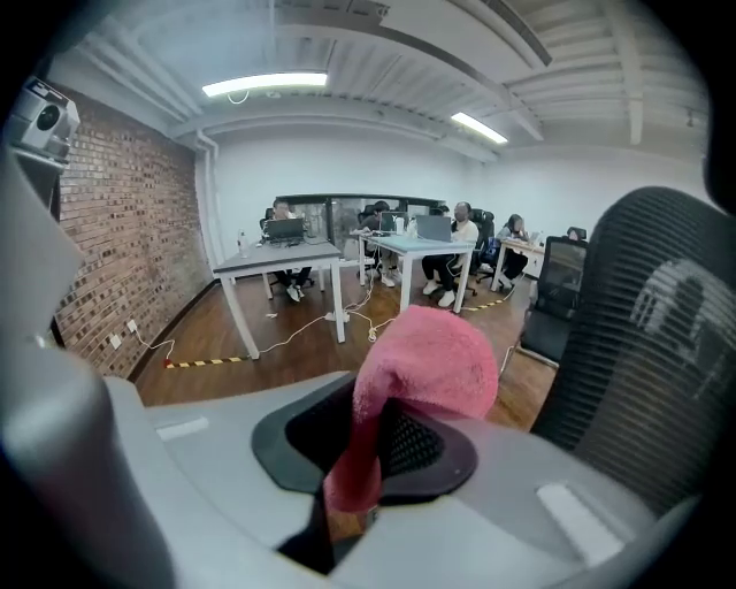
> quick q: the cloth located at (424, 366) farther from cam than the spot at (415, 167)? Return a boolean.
false
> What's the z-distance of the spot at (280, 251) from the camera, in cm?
Looks like 117.4 centimetres.
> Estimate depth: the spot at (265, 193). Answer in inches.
I'd estimate 93.1 inches.
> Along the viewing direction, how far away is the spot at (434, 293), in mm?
2149 millimetres or so.
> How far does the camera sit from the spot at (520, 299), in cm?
201.8 centimetres.
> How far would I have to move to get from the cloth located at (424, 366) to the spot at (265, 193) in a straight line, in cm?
326.1 centimetres
